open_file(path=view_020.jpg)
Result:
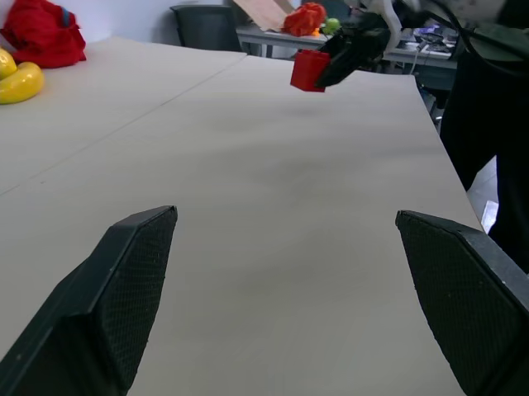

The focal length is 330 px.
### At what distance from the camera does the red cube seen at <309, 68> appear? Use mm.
361

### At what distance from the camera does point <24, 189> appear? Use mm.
288

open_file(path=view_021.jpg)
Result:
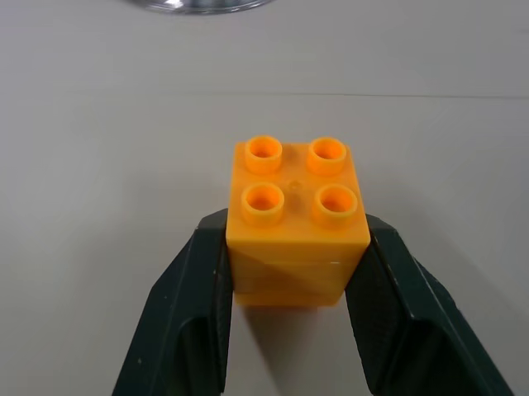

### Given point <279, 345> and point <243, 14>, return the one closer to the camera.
point <279, 345>

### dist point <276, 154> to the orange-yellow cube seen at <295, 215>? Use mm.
16

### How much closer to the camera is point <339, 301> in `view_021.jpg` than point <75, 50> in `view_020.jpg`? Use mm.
552

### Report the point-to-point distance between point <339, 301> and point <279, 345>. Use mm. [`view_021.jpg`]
20

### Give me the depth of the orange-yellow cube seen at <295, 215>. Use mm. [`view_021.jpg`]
73

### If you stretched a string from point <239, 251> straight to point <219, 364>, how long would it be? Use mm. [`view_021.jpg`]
23

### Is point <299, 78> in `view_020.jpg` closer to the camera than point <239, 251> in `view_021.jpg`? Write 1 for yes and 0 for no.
0

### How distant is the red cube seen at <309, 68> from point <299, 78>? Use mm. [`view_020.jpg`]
16

